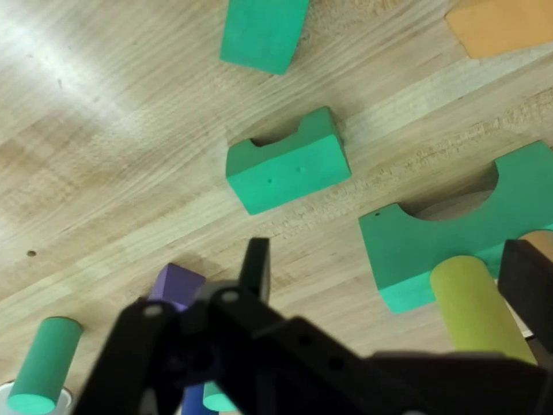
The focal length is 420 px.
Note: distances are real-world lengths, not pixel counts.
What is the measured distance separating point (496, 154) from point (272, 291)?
0.229 meters

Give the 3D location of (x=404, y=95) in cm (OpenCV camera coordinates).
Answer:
(8.5, -7.5, 27.7)

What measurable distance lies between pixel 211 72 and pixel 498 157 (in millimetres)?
220

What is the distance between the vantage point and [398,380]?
76 mm

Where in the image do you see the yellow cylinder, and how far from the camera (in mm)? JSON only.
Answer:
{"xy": [474, 305], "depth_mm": 243}

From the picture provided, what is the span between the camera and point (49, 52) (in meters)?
0.254

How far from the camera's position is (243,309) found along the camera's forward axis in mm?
109

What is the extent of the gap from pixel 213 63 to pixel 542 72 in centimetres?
21.5

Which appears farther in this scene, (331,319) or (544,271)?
(331,319)

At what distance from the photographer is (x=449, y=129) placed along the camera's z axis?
0.970ft

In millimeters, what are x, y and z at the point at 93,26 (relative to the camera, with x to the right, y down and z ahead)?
(-102, -101, 245)

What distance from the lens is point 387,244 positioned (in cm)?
31.2

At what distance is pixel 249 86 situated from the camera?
0.271 meters

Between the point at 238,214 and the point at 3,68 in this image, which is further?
the point at 238,214

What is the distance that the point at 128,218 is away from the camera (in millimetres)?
337

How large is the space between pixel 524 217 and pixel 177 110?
0.238 metres

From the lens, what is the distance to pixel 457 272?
262 millimetres

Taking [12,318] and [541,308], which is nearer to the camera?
[541,308]
